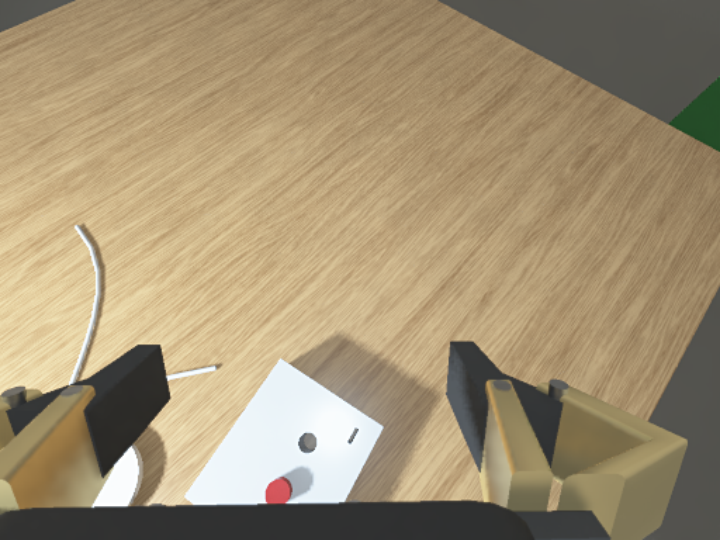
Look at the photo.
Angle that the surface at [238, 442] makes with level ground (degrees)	0
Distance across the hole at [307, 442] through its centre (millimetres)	18
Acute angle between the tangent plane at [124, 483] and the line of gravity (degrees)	90
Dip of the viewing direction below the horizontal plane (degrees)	66
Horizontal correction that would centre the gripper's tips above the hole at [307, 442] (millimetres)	47
